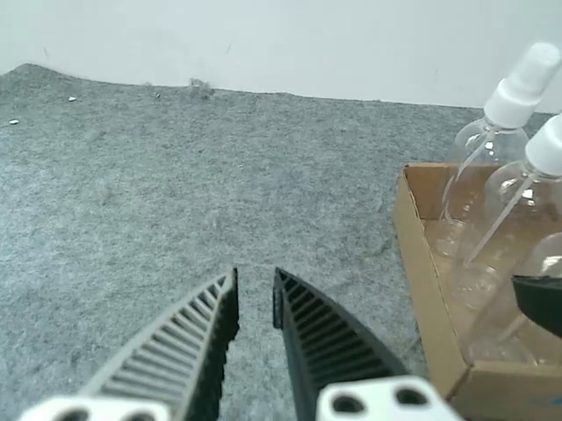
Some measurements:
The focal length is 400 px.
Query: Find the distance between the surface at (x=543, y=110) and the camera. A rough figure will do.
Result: 439 millimetres
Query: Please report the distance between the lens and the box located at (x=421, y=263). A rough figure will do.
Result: 243 millimetres
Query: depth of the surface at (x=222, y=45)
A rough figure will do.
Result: 458 millimetres
